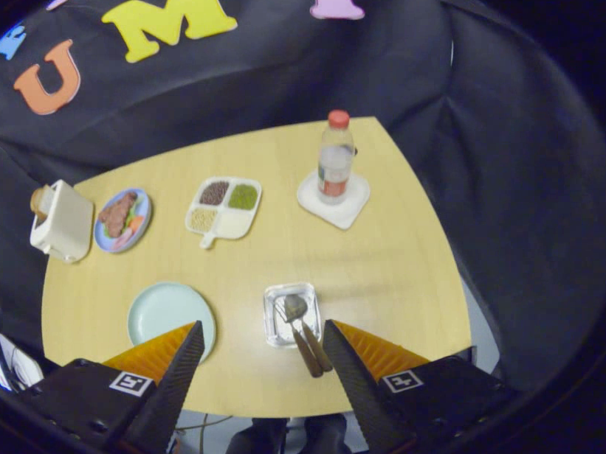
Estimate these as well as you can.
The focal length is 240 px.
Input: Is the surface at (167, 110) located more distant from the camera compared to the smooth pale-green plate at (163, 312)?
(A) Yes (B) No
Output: (A) Yes
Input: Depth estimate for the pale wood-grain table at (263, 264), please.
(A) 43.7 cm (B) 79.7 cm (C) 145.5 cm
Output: (A) 43.7 cm
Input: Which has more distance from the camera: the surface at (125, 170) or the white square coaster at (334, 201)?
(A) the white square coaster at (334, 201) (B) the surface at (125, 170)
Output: (B) the surface at (125, 170)
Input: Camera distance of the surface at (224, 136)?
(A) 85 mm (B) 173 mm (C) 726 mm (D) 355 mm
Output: (C) 726 mm
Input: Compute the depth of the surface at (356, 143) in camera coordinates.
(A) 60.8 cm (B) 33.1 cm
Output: (A) 60.8 cm
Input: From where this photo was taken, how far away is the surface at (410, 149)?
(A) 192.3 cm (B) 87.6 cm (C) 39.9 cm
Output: (B) 87.6 cm
